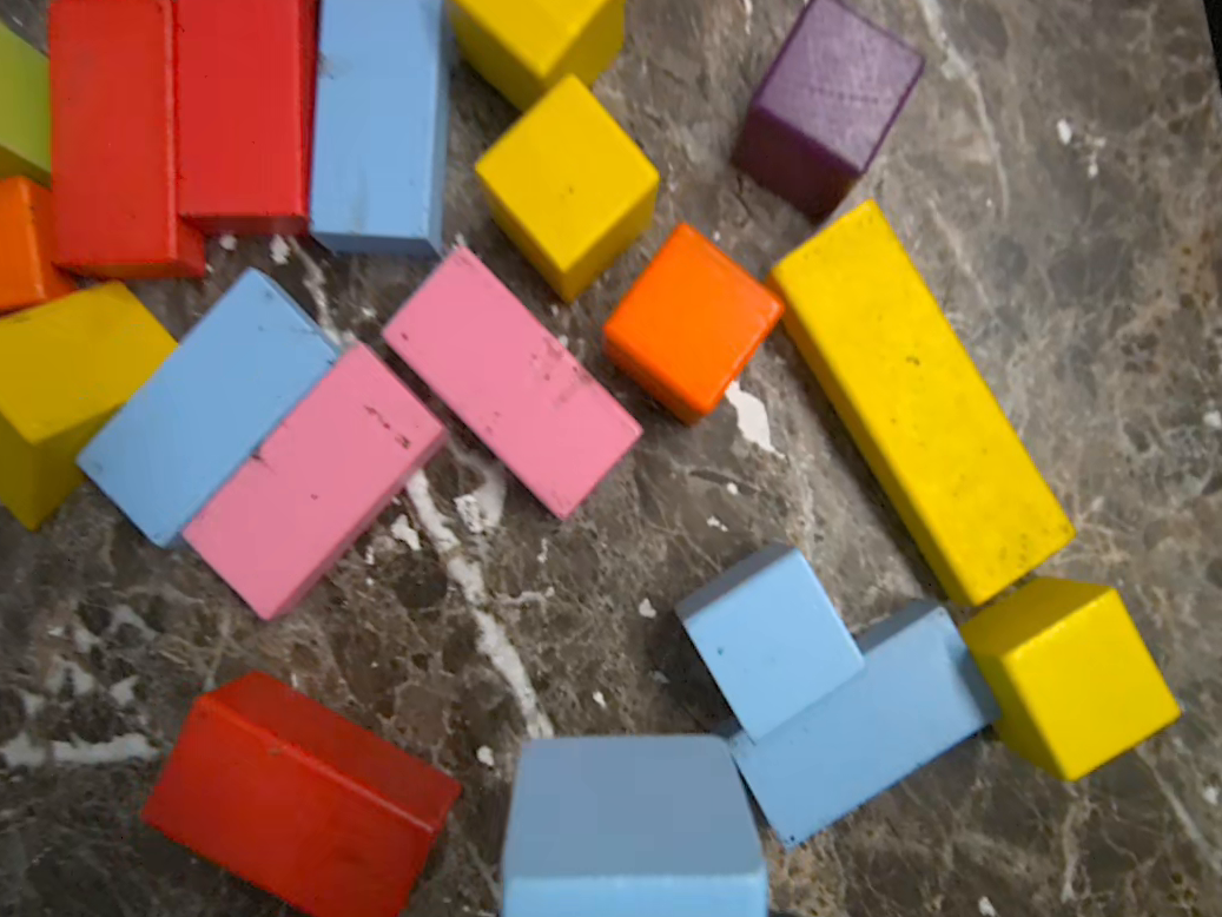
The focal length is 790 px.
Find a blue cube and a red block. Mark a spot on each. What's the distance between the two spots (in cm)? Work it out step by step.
Blue cube: pixel (380, 87), depth ~ 18.5 cm
Red block: pixel (285, 795), depth ~ 17.1 cm
Gap in the image plane ~ 15.1 cm
Depth gap = 18.5 - 17.1 = 1.4 cm
Distance = sqrt(gap in the image plane**2 + depth gap**2) = sqrt(15.1**2 + 1.4**2) = 15.2 cm
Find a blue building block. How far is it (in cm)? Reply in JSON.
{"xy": [631, 853], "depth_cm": 8.8}
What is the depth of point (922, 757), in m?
0.185
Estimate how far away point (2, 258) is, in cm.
18.5
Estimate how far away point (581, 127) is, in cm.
17.0
